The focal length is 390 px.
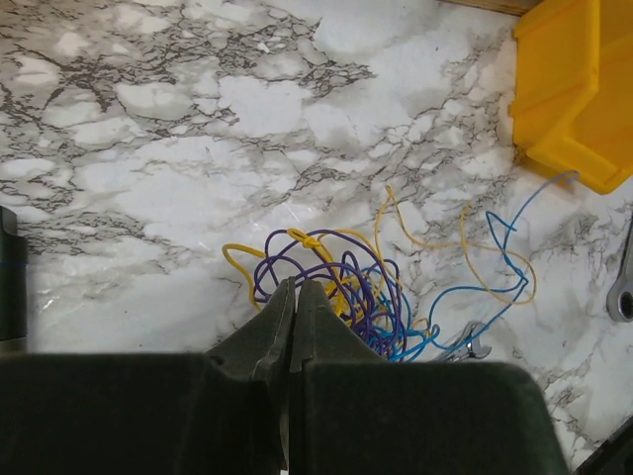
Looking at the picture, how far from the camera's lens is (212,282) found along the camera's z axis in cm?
22.4

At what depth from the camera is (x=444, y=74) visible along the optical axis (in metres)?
0.34

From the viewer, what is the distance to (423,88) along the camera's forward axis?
12.73 inches

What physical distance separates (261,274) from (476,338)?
0.19 meters

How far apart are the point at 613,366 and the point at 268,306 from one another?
443 mm

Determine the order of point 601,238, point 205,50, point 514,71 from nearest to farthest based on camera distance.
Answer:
point 205,50 < point 514,71 < point 601,238

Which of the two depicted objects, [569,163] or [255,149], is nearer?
[255,149]

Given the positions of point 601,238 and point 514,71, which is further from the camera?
point 601,238

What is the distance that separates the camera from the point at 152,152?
21.8 centimetres

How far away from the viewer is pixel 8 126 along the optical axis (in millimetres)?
188

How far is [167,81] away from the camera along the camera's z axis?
0.23m

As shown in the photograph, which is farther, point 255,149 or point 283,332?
point 255,149

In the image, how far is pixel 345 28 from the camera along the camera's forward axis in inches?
11.57

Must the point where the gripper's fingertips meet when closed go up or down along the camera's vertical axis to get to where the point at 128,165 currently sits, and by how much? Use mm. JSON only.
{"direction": "up", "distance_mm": 61}

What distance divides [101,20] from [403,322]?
26.6 cm

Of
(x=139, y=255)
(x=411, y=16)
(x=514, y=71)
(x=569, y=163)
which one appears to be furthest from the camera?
(x=514, y=71)

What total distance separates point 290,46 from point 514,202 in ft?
0.80

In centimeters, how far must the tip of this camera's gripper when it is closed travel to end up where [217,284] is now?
9.2

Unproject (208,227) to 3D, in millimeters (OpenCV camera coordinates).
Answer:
(-65, -9, 227)

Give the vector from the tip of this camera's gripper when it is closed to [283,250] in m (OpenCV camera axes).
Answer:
(-0.016, -0.013, 0.096)

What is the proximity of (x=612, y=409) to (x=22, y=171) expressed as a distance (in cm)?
52.7

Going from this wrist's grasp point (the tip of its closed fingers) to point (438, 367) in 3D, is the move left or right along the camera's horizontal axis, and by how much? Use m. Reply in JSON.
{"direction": "right", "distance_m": 0.016}

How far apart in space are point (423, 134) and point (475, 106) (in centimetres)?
7.5

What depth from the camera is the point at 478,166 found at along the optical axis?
0.34m

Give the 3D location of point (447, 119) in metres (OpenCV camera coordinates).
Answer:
(0.110, -0.106, 0.331)

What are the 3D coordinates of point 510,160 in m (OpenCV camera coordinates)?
(0.181, -0.077, 0.364)

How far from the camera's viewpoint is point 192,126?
23.0 cm
